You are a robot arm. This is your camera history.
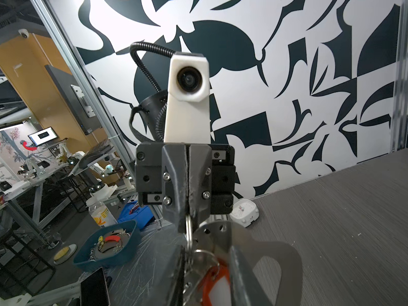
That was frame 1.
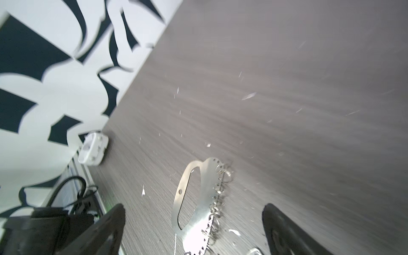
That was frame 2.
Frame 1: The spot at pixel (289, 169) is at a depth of 72.6 centimetres.
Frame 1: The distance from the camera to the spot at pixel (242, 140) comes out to 67.5 centimetres.
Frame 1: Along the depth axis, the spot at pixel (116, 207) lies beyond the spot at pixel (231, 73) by 46.7 centimetres.
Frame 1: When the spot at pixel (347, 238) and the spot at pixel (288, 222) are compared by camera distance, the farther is the spot at pixel (288, 222).
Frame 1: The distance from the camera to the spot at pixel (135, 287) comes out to 53.8 centimetres.
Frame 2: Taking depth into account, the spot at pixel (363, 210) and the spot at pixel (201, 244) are 20.8 centimetres apart.
